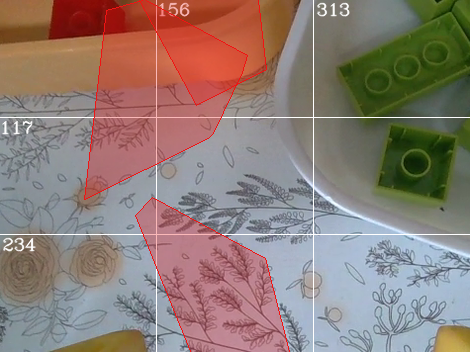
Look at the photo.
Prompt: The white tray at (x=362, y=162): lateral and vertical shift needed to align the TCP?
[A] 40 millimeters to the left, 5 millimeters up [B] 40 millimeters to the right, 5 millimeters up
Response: B

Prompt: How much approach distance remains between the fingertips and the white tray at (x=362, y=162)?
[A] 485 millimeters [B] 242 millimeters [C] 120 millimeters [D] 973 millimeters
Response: C

